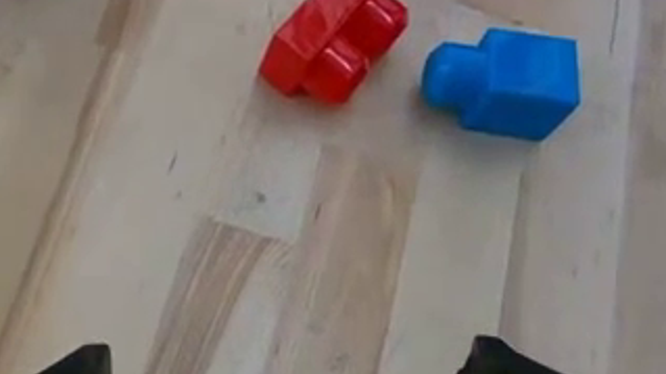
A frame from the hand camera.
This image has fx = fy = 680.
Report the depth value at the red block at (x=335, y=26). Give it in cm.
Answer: Maybe 28.6cm.
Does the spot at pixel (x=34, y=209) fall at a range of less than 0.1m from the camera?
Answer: No
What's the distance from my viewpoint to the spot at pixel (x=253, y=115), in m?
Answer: Depth: 0.297m.
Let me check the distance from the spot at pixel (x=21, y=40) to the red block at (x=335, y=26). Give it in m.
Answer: Best guess: 0.137m.
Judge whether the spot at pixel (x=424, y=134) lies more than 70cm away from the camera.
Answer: No
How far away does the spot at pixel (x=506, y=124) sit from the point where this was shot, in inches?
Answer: I'd estimate 12.2in.
